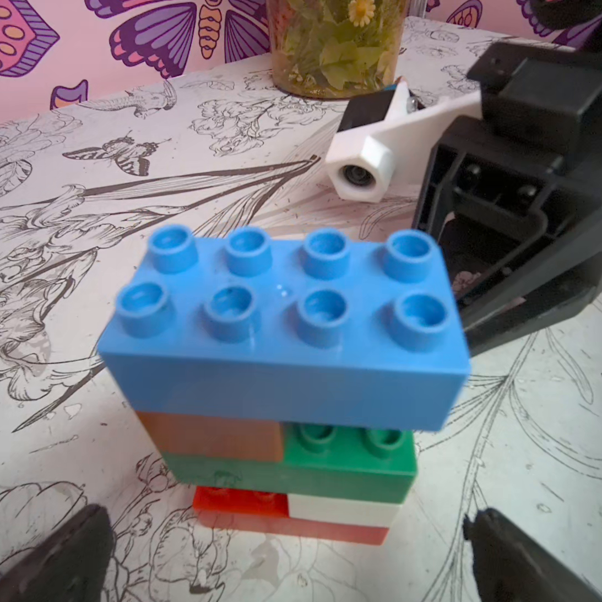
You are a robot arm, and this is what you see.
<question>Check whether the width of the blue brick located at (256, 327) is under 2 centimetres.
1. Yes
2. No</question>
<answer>2. No</answer>
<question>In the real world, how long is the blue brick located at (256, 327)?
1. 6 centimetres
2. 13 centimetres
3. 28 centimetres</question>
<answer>1. 6 centimetres</answer>
